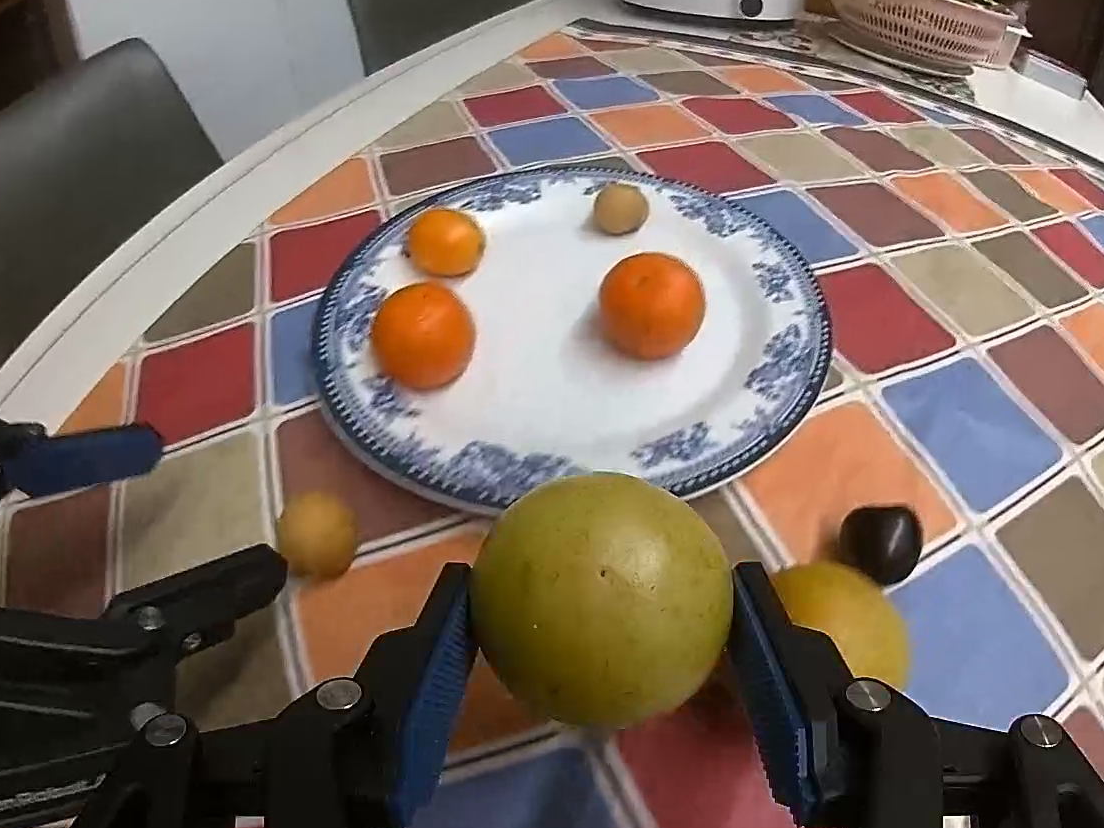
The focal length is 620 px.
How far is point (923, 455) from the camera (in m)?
0.213
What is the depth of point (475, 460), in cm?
19.8
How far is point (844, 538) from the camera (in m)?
0.180
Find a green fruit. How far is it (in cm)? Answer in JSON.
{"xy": [601, 599], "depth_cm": 9.0}
